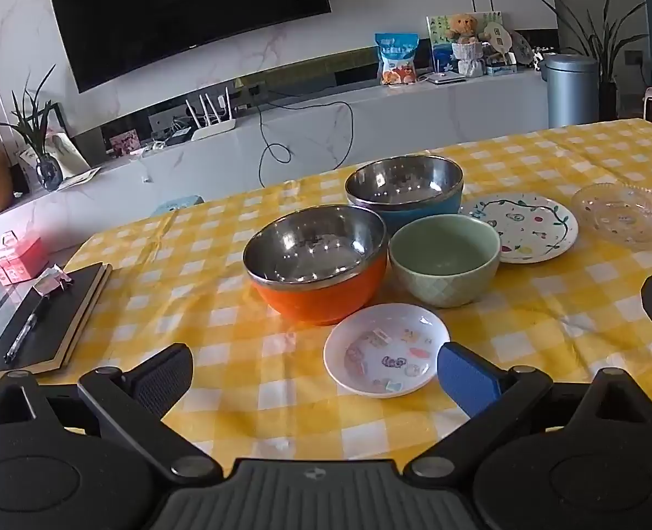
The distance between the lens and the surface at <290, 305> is 33.4 cm.
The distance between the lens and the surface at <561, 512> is 4.2 cm.
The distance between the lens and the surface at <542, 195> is 47.9 cm.
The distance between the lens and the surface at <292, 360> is 34.2 cm.
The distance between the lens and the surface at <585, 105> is 139.6 cm.
